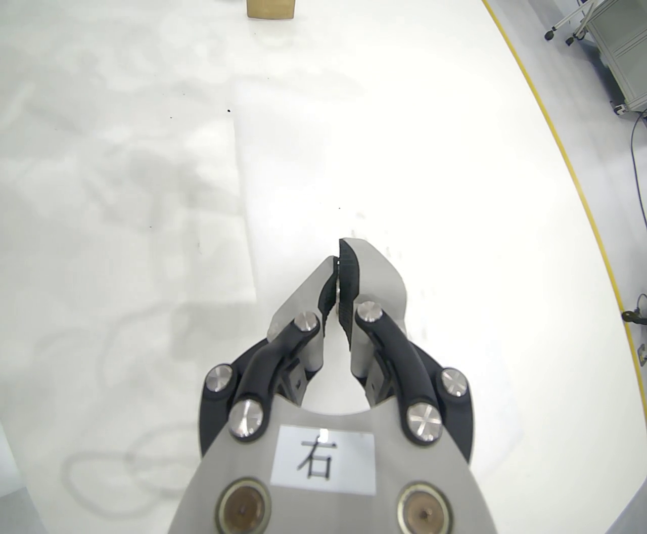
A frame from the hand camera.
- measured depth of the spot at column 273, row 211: 190 mm
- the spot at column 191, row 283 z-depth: 169 mm
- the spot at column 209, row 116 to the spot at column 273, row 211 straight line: 98 mm
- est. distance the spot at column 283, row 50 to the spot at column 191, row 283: 225 mm
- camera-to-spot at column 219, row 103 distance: 195 mm
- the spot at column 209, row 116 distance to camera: 191 mm
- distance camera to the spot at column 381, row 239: 206 mm
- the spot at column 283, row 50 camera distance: 217 mm
